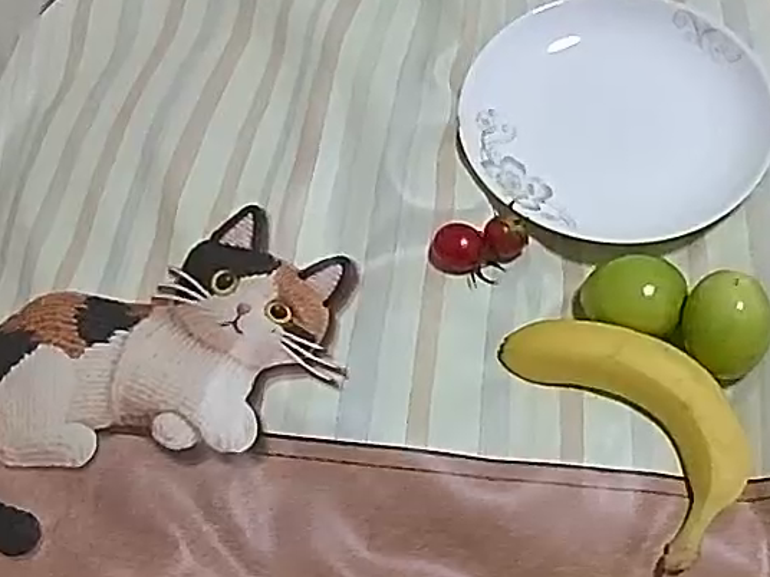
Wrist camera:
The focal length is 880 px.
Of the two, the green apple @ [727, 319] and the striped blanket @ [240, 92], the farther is the striped blanket.
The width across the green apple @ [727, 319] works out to 5.0 centimeters.
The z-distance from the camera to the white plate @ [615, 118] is 51.9 centimeters.
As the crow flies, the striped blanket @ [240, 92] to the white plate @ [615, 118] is 23.8 centimeters.
